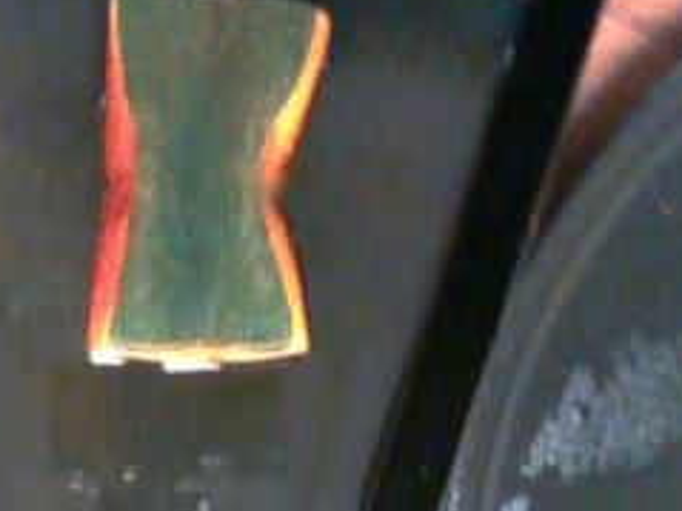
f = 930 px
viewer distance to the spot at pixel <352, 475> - 26cm.
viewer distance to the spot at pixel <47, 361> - 24cm.
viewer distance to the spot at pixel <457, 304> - 26cm.
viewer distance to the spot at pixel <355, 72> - 26cm.
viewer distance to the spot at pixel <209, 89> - 22cm.
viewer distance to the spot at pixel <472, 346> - 24cm.
